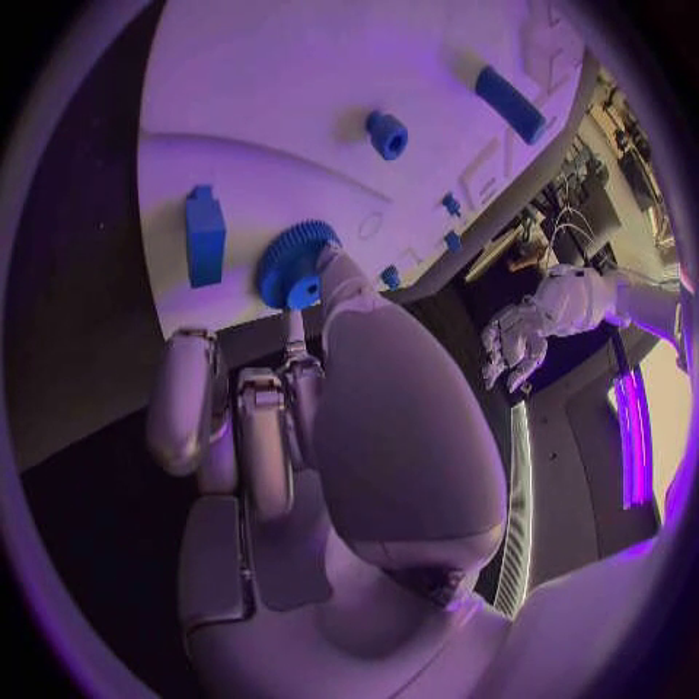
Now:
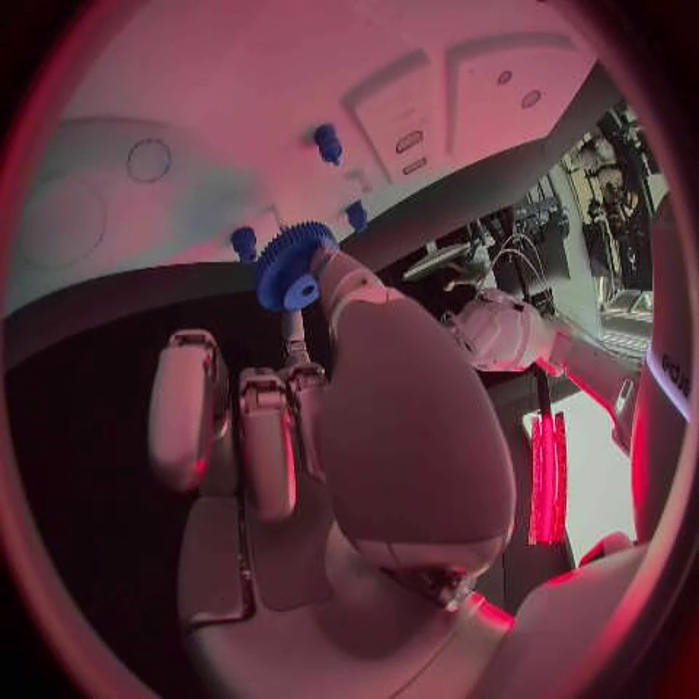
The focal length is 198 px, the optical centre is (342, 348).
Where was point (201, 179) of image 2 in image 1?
[388, 232]
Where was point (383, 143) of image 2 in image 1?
[476, 189]
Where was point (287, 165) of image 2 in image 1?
[427, 216]
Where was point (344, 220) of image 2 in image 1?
[442, 244]
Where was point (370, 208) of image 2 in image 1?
[459, 230]
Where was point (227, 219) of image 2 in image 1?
[386, 257]
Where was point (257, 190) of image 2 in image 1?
[408, 235]
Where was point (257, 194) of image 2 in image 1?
[407, 238]
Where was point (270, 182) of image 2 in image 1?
[416, 229]
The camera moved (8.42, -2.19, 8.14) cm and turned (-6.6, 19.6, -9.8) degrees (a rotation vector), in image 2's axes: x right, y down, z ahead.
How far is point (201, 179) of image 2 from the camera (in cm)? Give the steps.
Match in image 1: (388, 232)
Lens distortion: too large to triangulate
Estimated depth ≈ 8.3 cm
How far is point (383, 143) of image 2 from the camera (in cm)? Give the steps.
Match in image 1: (476, 189)
Lens distortion: too large to triangulate
Estimated depth ≈ 11.5 cm
